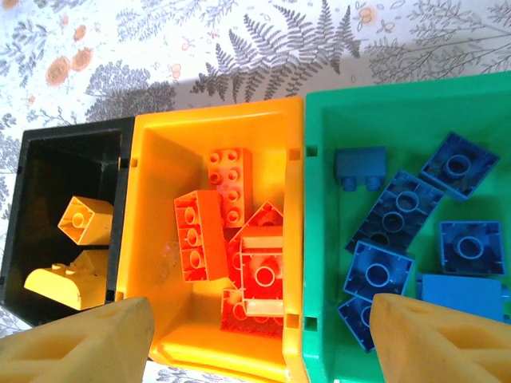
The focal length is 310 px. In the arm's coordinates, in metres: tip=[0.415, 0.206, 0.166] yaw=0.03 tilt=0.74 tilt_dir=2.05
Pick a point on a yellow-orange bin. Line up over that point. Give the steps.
Yellow-orange bin: pixel (160, 159)
Where the gripper would land: (311, 288)
Error right in the picture ~ -0.109 m
Error up in the picture ~ 0.087 m
Picture right, in the arm's axes = (cos(yaw), sin(yaw)) = (cos(0.03), sin(0.03)) = (1.000, 0.030)
Picture up, in the arm's axes = (-sin(yaw), cos(yaw)) = (-0.030, 1.000)
Move = error right * picture right + error up * picture up = -0.109 * (1.000, 0.030) + 0.087 * (-0.030, 1.000) = (-0.112, 0.084) m
Goal = tip + move = (0.415, 0.206) + (-0.112, 0.084) = (0.303, 0.290) m
Distance to move = sqrt((-0.112)**2 + 0.084**2) = 0.140 m
Lined up before moving (within 0.02 m)? 0.140 >= 0.02, so no
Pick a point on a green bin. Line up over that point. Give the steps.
Green bin: pixel (327, 128)
Where the gripper would land: (311, 288)
Error right in the picture ~ 0.012 m
Error up in the picture ~ 0.089 m
Picture right, in the arm's axes = (cos(yaw), sin(yaw)) = (cos(0.03), sin(0.03)) = (1.000, 0.030)
Picture up, in the arm's axes = (-sin(yaw), cos(yaw)) = (-0.030, 1.000)
Move = error right * picture right + error up * picture up = 0.012 * (1.000, 0.030) + 0.089 * (-0.030, 1.000) = (0.009, 0.089) m
Goal = tip + move = (0.415, 0.206) + (0.009, 0.089) = (0.424, 0.295) m
Distance to move = sqrt(0.009**2 + 0.089**2) = 0.089 m
Lined up before moving (within 0.02 m)? 0.089 >= 0.02, so no
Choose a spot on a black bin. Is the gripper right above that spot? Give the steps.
Black bin: pixel (48, 155)
Where the gripper would land: (311, 288)
Error right in the picture ~ -0.230 m
Error up in the picture ~ 0.107 m
Picture right, in the arm's axes = (cos(yaw), sin(yaw)) = (cos(0.03), sin(0.03)) = (1.000, 0.030)
Picture up, in the arm's axes = (-sin(yaw), cos(yaw)) = (-0.030, 1.000)
Move = error right * picture right + error up * picture up = -0.230 * (1.000, 0.030) + 0.107 * (-0.030, 1.000) = (-0.233, 0.100) m
Goal = tip + move = (0.415, 0.206) + (-0.233, 0.100) = (0.182, 0.306) m
Distance to move = sqrt((-0.233)**2 + 0.100**2) = 0.254 m
Lined up (within 0.02 m)? 0.254 >= 0.02, so no
